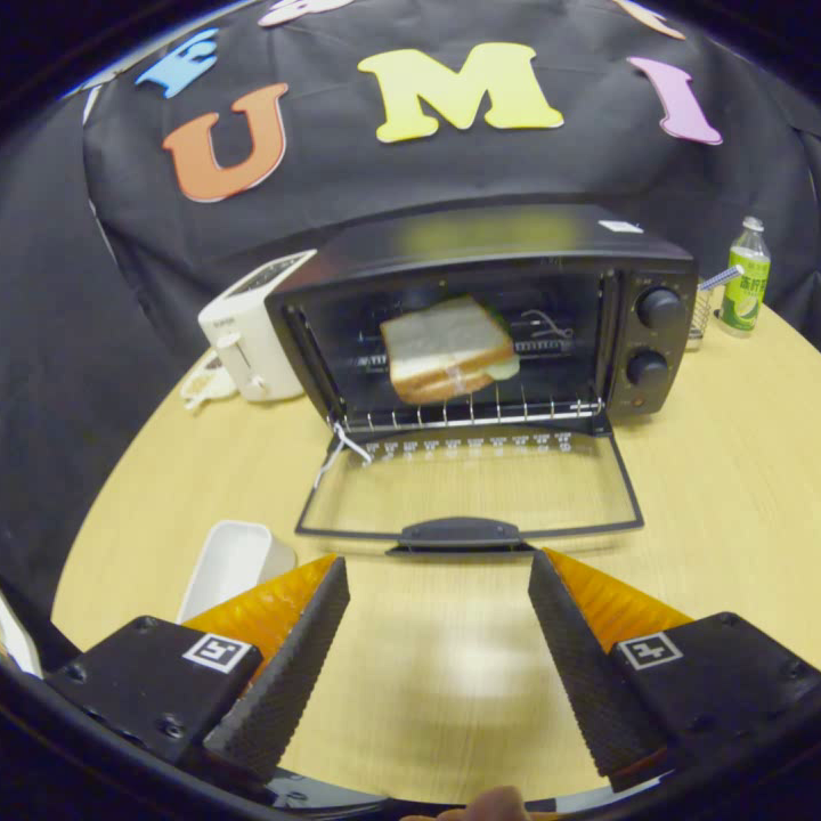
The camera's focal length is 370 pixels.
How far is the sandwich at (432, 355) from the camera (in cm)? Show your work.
Actual span: about 9.6 cm
Opposite edges: (389, 369), (506, 332)
Span in the image = sqrt((506 - 389)^2 + (369 - 332)^2) = 123 px
Depth = focal length * actual span / span in the image = 370 * 9.6 / 123 = 28.9 cm
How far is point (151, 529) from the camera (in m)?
0.291
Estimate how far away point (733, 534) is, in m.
0.191
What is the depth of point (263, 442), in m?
0.371
